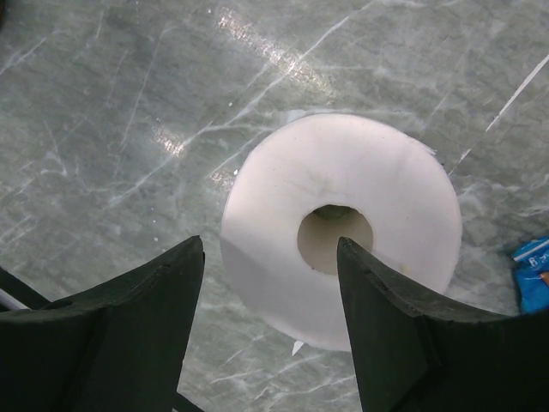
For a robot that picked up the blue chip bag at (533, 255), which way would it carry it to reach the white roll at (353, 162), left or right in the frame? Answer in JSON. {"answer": "left"}
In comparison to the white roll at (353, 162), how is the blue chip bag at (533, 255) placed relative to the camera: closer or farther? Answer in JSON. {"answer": "farther"}
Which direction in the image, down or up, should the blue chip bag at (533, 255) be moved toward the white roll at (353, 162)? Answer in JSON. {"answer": "up"}
